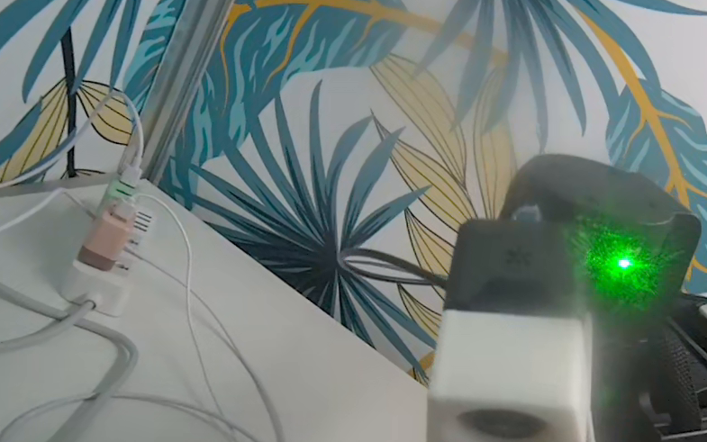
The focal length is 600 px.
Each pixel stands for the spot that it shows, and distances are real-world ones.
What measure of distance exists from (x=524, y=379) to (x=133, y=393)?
0.473m

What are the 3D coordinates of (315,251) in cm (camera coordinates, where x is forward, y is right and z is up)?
(86.7, -4.4, -4.4)

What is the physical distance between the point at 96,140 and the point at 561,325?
0.787 metres

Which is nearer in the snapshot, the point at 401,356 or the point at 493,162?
the point at 493,162

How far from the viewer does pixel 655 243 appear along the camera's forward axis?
7.74 inches

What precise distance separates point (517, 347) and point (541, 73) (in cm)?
66.6

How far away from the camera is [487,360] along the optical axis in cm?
12.1

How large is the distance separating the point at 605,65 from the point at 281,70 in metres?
0.398

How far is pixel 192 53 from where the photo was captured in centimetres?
85.4

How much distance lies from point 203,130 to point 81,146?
0.142m

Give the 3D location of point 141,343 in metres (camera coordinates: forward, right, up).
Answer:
(0.595, -0.183, -0.109)

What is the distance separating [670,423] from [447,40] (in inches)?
23.73

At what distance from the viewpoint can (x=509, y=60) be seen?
0.741m

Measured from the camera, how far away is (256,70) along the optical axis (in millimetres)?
851

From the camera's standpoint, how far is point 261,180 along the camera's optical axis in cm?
87.4

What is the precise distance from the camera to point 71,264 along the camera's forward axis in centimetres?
64.6

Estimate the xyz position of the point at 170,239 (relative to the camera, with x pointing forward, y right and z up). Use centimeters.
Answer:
(77.6, -20.0, -2.7)

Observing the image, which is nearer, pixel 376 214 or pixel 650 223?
pixel 650 223

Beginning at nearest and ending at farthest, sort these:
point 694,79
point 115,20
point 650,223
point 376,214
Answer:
point 650,223 → point 694,79 → point 115,20 → point 376,214

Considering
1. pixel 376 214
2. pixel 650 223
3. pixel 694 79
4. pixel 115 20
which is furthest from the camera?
pixel 376 214

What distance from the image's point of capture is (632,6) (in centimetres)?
68.4

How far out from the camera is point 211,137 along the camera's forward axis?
886mm
